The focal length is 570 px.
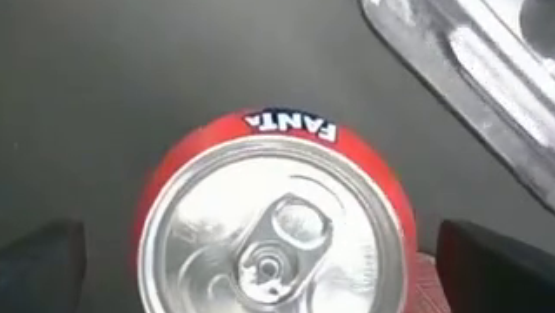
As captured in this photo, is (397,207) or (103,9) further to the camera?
(103,9)

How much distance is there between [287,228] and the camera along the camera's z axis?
0.383 ft

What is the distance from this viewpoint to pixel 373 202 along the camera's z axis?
11.6cm

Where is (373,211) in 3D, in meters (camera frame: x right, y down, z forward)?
(0.019, 0.011, 0.116)

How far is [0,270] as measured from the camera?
74mm

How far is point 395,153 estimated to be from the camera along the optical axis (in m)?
0.236

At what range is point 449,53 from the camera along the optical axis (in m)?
0.233

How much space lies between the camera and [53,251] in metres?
0.084

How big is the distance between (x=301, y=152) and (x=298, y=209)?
0.038 feet

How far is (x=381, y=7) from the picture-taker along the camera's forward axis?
232 millimetres

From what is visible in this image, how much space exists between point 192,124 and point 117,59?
43 mm

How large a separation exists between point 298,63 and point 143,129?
71 mm

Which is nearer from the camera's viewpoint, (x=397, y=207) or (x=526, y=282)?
(x=526, y=282)

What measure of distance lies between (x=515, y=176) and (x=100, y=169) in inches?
6.70

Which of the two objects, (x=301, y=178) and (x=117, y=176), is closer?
(x=301, y=178)

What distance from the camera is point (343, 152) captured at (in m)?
0.116

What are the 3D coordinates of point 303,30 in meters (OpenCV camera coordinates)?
(0.010, -0.052, 0.233)

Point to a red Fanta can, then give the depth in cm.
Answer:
(272,275), 11.7 cm
